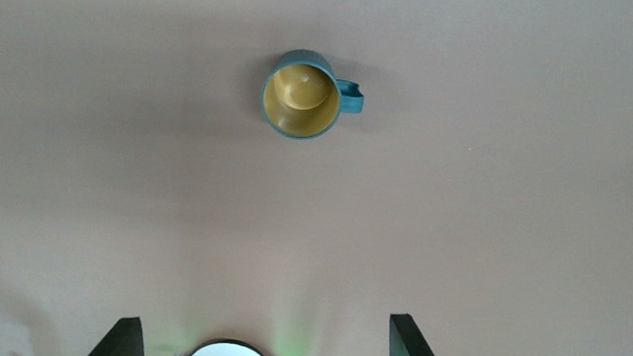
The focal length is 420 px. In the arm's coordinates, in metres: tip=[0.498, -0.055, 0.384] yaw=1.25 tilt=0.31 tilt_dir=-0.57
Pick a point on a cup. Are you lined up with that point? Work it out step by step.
Cup: pixel (305, 98)
Going straight down, the gripper lands at: (305, 94)
Offset right in the picture ≈ 0.000 m
Offset up in the picture ≈ -0.005 m
Picture right, in the arm's axes = (cos(yaw), sin(yaw)) = (cos(1.25), sin(1.25)) = (0.315, 0.949)
Picture up, in the arm's axes = (-sin(yaw), cos(yaw)) = (-0.949, 0.315)
Move = offset right × picture right + offset up × picture up = 0.000 × (0.315, 0.949) + (-0.005) × (-0.949, 0.315) = (0.005, -0.002) m
Goal = tip + move = (0.498, -0.055) + (0.005, -0.002) = (0.503, -0.057) m
Length of the move = √(0.005² + (-0.002)²) = 0.005 m
Lined up (within 0.02 m)? 0.005 < 0.02, so yes
